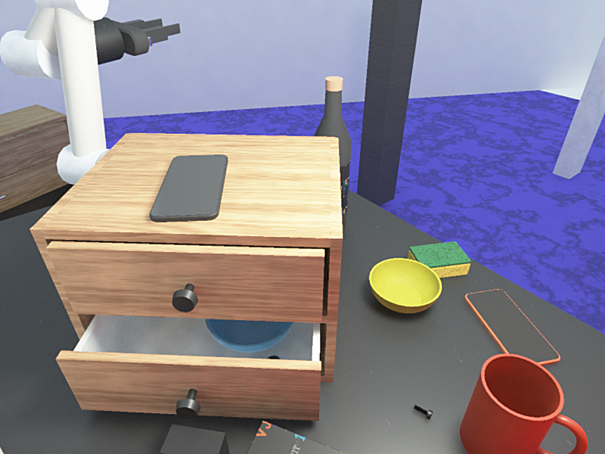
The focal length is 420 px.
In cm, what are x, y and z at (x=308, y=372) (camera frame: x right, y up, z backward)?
(0.6, -16.1, -46.9)

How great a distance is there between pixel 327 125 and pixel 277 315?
1.291 feet

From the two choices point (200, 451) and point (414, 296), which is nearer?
point (200, 451)

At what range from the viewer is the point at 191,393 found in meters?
0.492

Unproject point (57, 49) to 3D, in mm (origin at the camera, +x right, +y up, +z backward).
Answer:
(-367, 266, -635)

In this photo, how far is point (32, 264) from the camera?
0.792 metres

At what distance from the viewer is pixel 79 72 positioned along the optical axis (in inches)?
25.10

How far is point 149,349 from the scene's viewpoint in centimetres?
61.1

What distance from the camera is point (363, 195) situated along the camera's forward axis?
105.53 inches

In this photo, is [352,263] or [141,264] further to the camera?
[352,263]

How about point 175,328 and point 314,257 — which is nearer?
point 314,257

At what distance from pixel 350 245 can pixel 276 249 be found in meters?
0.405

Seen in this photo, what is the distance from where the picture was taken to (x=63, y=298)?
0.516 m

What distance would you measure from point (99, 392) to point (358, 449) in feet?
1.049

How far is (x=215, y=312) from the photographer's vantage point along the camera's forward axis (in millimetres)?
499

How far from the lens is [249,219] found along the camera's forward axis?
47.3cm

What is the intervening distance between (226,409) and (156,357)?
0.112m
